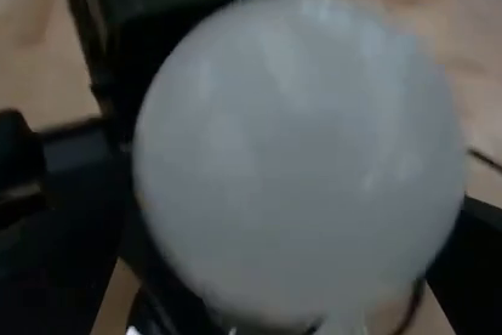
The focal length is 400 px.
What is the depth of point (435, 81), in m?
0.07
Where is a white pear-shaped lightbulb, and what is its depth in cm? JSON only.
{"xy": [298, 148], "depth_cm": 6.6}
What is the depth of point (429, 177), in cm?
6.9
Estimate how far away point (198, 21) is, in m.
0.11
